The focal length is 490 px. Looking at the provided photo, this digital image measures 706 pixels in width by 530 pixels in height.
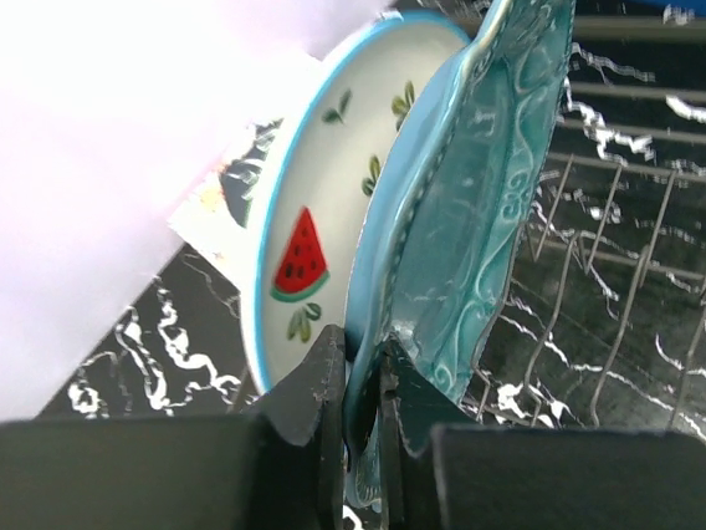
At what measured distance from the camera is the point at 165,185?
0.424 meters

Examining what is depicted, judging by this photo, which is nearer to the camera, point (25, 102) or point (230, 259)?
point (25, 102)

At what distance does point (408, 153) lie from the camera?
12.1cm

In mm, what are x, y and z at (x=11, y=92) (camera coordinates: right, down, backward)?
(-215, -109, -316)

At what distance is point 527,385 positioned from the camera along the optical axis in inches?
11.65

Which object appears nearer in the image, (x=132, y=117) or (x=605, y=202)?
(x=605, y=202)

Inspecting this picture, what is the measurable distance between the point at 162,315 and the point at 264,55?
0.246m

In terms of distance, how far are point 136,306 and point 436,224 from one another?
1.203ft

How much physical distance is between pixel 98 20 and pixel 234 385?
0.272 metres

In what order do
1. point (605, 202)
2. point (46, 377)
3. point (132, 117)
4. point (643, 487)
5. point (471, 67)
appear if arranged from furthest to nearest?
1. point (46, 377)
2. point (132, 117)
3. point (605, 202)
4. point (471, 67)
5. point (643, 487)

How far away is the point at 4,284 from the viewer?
378mm

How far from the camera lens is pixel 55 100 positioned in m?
0.333

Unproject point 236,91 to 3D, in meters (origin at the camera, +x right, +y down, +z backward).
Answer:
(-0.099, -0.147, -0.420)

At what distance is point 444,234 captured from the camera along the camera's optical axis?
0.656 ft

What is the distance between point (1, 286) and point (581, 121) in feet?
1.483

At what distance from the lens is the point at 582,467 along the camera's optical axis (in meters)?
0.031

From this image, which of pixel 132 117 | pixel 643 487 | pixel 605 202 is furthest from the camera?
pixel 132 117

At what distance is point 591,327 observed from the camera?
29.3cm

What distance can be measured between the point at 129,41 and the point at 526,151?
0.923ft

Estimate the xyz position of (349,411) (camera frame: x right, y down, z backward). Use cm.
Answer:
(-0.1, 3.6, -11.9)

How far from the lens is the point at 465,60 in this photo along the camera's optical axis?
0.383 feet

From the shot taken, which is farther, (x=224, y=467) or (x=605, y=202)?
(x=605, y=202)

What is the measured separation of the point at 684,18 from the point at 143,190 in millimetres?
435
